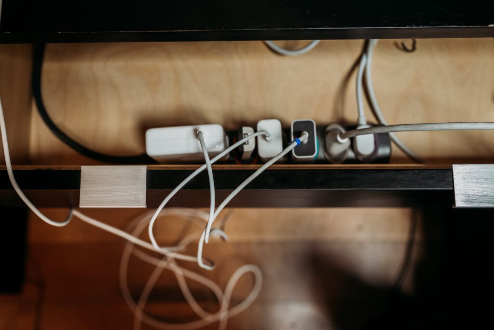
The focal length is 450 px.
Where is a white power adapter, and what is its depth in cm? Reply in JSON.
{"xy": [184, 143], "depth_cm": 43.8}
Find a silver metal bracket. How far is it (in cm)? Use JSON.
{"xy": [112, 187], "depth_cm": 39.8}
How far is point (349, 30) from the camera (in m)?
0.388
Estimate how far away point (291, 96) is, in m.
0.523
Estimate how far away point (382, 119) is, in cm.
51.1
